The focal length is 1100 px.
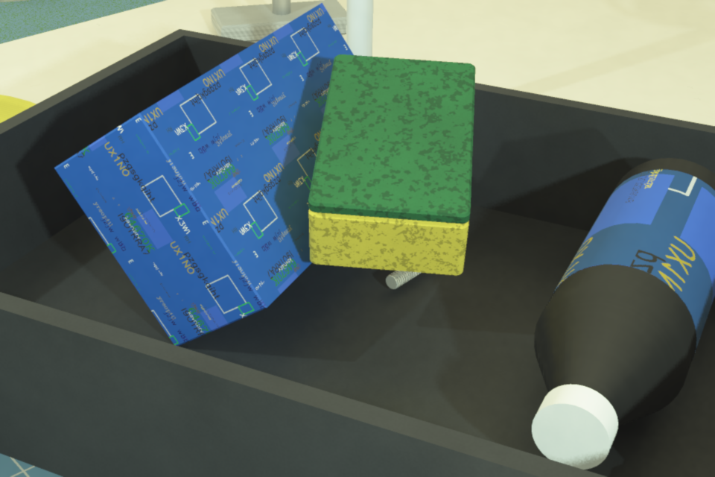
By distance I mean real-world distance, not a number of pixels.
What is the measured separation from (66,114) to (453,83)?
8.38 inches

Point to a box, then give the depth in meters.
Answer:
(216, 181), 0.484 meters

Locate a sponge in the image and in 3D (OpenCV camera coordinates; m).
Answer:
(394, 165), at (0.016, -0.032, 0.488)

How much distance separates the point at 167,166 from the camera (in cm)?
46.8

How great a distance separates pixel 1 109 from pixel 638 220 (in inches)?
16.84

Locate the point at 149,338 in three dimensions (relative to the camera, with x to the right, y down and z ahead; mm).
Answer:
(-75, 36, 397)

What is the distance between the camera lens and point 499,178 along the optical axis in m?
0.63

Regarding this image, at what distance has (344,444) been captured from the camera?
367 millimetres

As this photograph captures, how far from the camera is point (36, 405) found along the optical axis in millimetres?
429

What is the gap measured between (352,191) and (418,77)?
0.283ft

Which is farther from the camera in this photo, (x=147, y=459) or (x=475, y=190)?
(x=475, y=190)

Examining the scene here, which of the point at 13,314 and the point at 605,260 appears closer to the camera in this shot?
the point at 13,314

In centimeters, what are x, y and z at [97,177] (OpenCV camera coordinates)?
(-11.6, -2.7, 48.9)

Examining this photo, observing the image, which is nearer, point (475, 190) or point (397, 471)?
point (397, 471)

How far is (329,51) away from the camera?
58.7 centimetres

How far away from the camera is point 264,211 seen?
19.75 inches

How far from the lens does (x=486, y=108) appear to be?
0.61 m

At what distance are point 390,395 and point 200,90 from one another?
0.528 ft

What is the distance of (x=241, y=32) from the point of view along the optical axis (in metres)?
0.89
